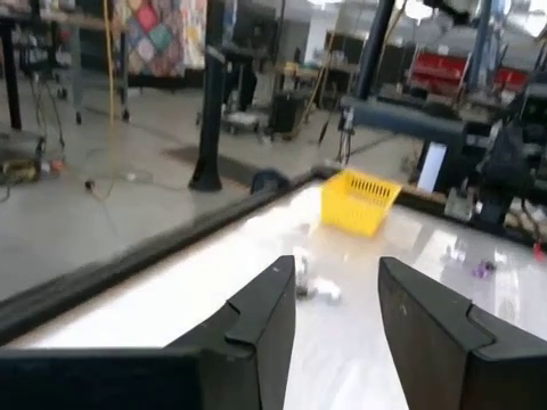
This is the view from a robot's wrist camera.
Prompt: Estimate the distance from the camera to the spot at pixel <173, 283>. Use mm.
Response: 407

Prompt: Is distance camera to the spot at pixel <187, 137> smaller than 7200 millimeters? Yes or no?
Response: yes

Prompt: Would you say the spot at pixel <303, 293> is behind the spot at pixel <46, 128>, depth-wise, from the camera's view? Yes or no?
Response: no

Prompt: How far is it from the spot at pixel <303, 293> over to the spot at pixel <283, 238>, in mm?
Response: 130

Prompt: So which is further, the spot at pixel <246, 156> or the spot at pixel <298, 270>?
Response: spot at pixel <246, 156>

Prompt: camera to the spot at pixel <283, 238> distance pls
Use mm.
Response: 535

